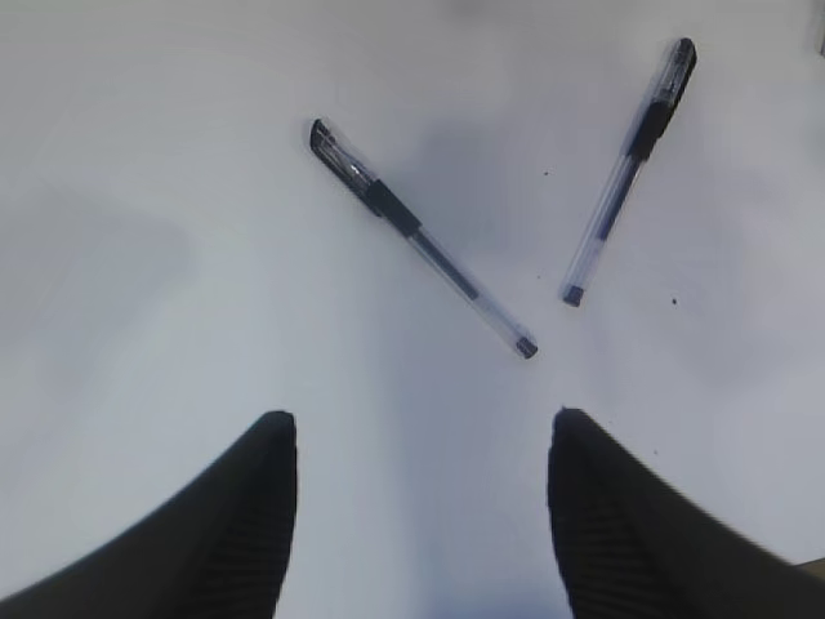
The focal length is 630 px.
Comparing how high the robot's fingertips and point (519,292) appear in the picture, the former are lower.
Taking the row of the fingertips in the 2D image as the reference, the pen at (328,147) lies above it.
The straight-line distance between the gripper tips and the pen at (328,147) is 20.7 cm.
